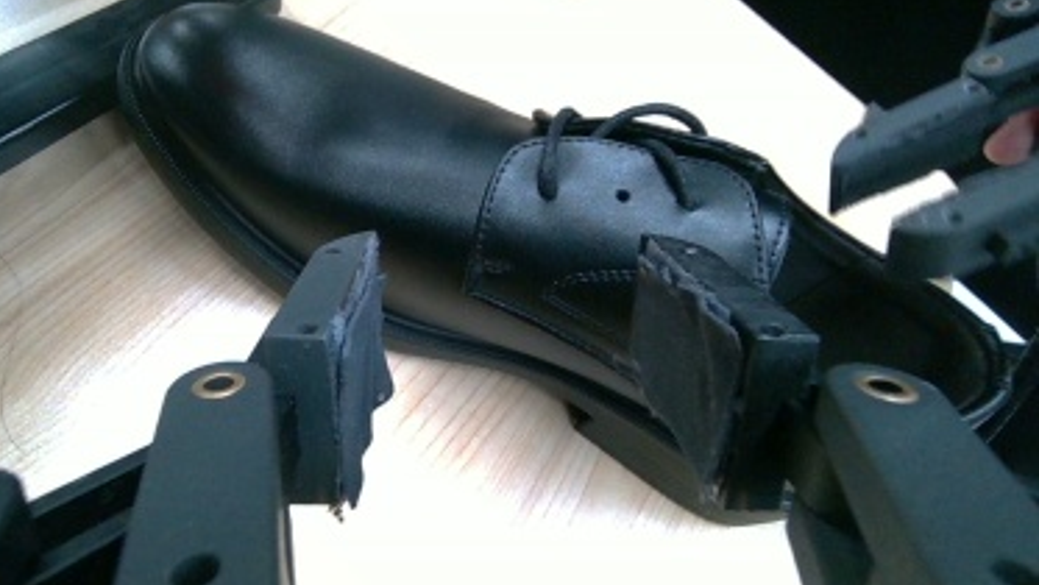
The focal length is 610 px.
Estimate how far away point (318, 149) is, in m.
0.18
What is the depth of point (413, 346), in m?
0.21
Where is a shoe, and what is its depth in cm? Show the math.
Position in the image: (310, 146)
Edge pixels: (485, 362), (619, 115)
Apparent size = sqrt((619 - 485)^2 + (362 - 115)^2) = 281 px
True size ≈ 9.1 cm
Depth = focal length * true size / apparent size = 610 * 9.1 / 281 = 19.8 cm
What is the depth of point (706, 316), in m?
0.08
